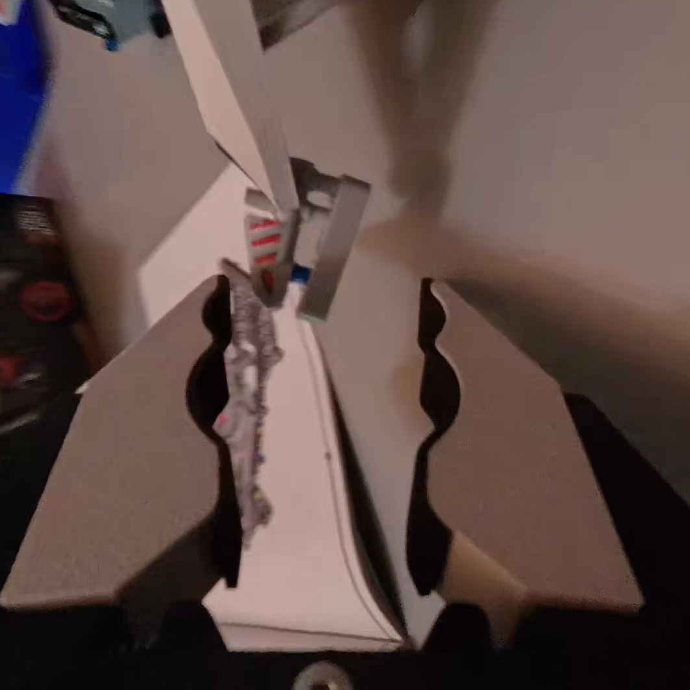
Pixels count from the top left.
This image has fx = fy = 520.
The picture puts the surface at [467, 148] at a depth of 14.6cm.
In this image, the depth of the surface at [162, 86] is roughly 26.1cm.
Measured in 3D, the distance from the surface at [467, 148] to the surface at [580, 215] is 3.8cm.
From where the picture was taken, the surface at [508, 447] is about 8.4cm away.
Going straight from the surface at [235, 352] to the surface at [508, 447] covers 16.9cm.
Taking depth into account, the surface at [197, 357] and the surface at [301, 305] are 4.4cm apart.
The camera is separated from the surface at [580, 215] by 12.7cm.
